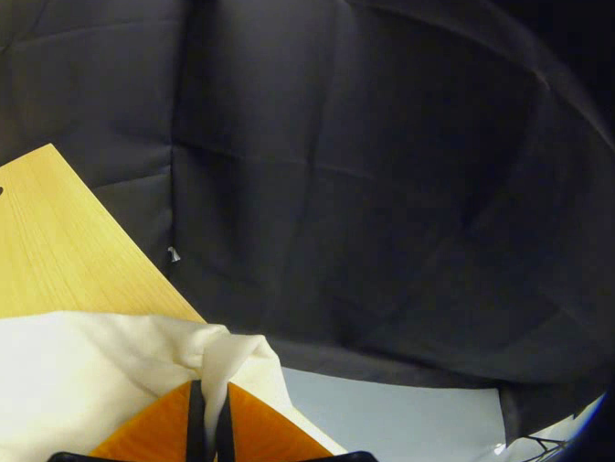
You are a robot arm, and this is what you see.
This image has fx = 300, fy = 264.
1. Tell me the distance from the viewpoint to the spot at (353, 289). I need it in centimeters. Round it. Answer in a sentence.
Along the camera's viewing axis, the spot at (353, 289) is 62 centimetres out.
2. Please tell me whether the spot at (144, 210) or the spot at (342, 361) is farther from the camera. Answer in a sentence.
Checking the spot at (144, 210) against the spot at (342, 361), the farther from the camera turns out to be the spot at (342, 361).
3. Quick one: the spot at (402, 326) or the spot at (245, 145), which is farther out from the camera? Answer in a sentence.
Of the spot at (245, 145) and the spot at (402, 326), the camera is farther from the spot at (402, 326).
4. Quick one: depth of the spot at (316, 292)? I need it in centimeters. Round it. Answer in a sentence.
The estimated depth of the spot at (316, 292) from the camera is 64 centimetres.
